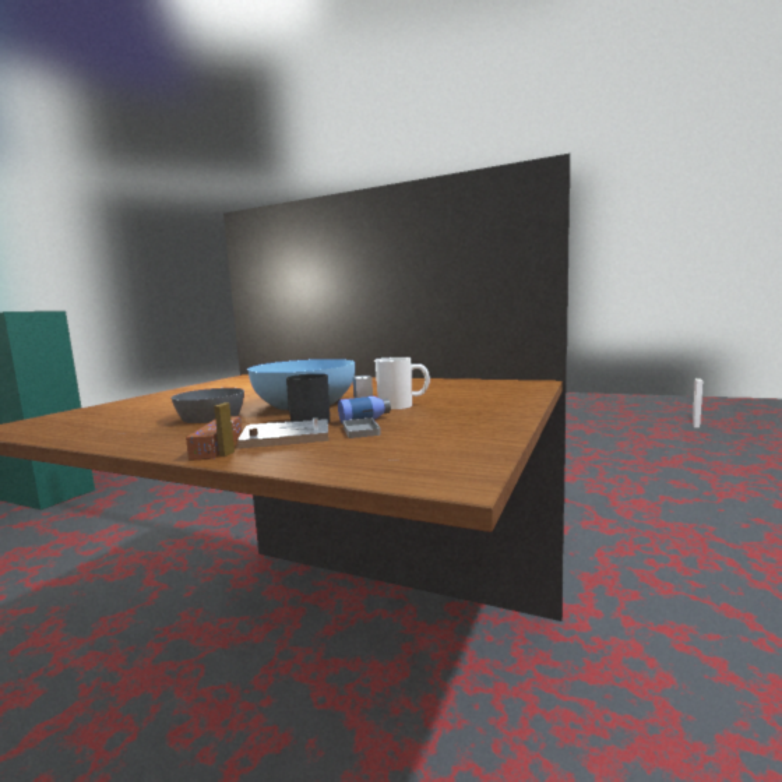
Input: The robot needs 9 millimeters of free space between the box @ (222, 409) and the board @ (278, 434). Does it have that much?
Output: yes
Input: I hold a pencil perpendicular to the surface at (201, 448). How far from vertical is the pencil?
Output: 90 degrees
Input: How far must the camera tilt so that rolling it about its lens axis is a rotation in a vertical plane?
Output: 10 degrees
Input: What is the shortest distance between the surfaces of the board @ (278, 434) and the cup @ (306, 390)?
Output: 14 millimeters
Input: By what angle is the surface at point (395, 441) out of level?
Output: 0 degrees
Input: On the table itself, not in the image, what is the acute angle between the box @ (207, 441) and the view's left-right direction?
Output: 90 degrees
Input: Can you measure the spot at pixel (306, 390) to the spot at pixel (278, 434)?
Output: 124 millimeters
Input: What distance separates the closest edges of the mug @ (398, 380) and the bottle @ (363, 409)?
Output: 59 millimeters
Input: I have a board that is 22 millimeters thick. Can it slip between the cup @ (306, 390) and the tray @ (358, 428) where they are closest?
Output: yes
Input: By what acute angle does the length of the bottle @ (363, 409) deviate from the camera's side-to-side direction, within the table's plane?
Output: 22 degrees
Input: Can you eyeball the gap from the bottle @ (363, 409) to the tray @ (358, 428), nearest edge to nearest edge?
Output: 9 millimeters
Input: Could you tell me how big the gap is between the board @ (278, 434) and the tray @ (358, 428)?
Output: 28 millimeters
